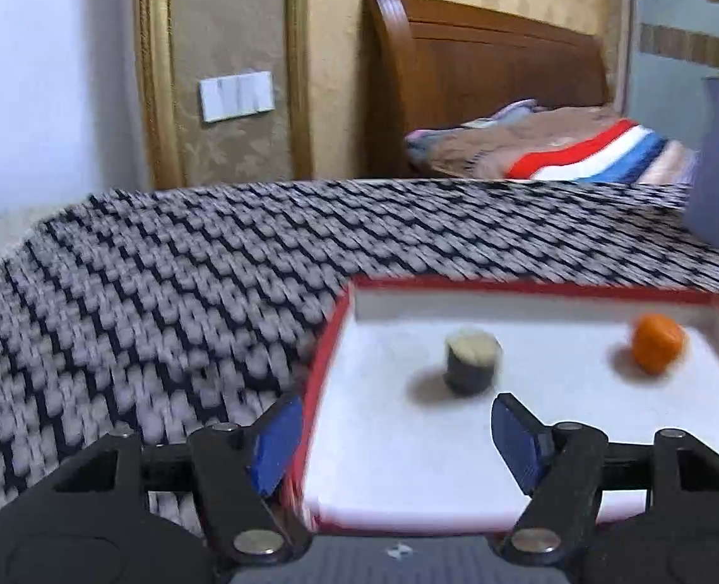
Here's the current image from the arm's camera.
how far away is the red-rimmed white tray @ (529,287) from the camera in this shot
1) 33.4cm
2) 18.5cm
1)
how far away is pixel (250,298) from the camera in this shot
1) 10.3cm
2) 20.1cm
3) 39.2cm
3)
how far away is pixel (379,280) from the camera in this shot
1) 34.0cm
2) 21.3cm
1)
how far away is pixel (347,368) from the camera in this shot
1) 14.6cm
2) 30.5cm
2)
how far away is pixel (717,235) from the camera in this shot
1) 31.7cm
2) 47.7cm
2)
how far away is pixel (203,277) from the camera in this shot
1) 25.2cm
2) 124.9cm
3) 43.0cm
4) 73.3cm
3)
